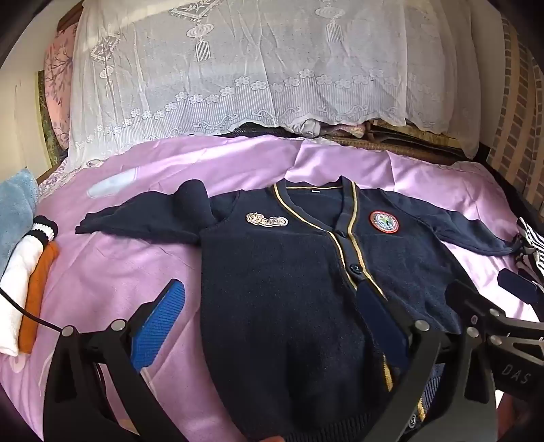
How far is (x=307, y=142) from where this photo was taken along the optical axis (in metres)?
0.543

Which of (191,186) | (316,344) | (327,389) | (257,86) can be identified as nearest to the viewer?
(327,389)

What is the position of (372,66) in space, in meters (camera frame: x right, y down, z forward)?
(0.322, -0.496, 0.462)

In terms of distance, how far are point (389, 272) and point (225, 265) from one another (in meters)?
0.194

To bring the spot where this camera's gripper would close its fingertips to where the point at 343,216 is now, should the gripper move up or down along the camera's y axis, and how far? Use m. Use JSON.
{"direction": "up", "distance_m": 0.044}

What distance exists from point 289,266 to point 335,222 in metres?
0.116

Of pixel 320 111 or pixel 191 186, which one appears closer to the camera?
pixel 191 186

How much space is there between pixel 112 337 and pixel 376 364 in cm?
17.8

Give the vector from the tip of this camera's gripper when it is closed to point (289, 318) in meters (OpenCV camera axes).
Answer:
(0.018, 0.053, 0.045)

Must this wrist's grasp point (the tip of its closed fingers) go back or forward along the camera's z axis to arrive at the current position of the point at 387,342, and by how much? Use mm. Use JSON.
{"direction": "back", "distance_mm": 66}

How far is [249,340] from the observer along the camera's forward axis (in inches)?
6.27

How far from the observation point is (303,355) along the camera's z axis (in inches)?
5.78

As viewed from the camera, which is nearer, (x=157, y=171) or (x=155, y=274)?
(x=155, y=274)

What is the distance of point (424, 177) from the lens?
0.410 m

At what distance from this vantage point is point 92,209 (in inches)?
12.80

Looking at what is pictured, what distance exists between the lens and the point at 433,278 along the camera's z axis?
0.202 meters

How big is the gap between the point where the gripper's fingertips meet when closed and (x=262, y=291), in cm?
7.8

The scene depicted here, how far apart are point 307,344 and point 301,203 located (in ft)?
0.788

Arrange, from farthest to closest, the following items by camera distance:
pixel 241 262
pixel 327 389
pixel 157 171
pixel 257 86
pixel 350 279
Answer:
pixel 257 86 → pixel 157 171 → pixel 241 262 → pixel 350 279 → pixel 327 389

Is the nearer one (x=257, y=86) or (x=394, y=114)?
(x=394, y=114)

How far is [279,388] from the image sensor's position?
125 mm

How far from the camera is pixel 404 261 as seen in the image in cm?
23.0

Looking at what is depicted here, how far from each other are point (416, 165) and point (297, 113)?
1.351 ft

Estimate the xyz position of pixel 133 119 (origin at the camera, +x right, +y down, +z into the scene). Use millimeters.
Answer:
(-555, -418, 638)

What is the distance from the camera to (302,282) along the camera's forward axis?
21.0cm

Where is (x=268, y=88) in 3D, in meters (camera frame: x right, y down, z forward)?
(-0.005, -0.452, 0.600)

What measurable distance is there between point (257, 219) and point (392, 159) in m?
0.400
